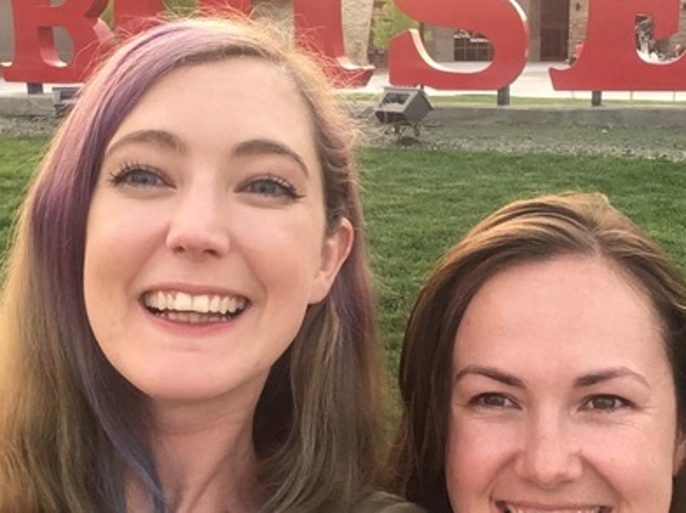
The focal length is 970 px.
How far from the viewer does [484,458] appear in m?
1.78

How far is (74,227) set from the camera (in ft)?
5.83

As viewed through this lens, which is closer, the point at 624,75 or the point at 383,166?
the point at 383,166

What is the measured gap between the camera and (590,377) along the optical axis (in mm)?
1771

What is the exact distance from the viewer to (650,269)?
1989 millimetres

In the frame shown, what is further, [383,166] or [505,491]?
[383,166]

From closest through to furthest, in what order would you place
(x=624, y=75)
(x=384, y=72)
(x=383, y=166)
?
1. (x=383, y=166)
2. (x=624, y=75)
3. (x=384, y=72)

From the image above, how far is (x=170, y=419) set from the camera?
1817mm

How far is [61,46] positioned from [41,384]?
41.4 m

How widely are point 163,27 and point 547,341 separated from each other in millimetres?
930

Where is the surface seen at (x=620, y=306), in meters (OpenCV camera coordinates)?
(0.54, 0.10, 1.87)

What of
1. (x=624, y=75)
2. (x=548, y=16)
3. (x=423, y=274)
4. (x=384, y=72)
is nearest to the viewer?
(x=423, y=274)

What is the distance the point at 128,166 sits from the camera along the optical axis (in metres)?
1.71

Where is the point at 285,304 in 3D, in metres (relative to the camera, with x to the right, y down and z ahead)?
(-0.10, 0.08, 1.69)

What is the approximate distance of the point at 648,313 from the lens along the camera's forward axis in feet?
6.26

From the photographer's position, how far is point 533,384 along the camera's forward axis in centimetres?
177

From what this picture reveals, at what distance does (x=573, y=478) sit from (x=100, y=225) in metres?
0.94

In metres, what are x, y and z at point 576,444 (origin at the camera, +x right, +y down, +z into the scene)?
(0.42, 0.34, 1.74)

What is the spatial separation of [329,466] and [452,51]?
161 ft

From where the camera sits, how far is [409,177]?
10018 millimetres

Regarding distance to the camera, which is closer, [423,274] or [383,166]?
[423,274]

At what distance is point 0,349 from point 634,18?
12914 millimetres

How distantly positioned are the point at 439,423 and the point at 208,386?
0.54 meters
